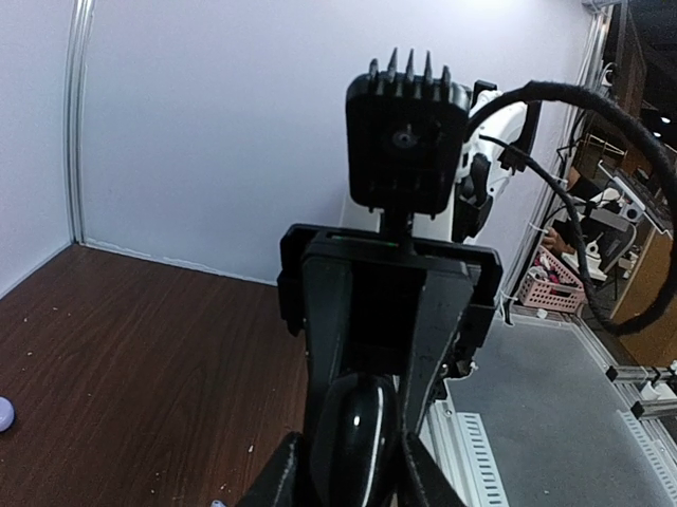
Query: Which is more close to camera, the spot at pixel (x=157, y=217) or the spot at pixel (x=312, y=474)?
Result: It looks like the spot at pixel (x=312, y=474) is nearer.
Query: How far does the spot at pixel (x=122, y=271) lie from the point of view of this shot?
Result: That's 23.6 in.
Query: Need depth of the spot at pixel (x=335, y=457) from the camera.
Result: Somewhere near 2.9 in.
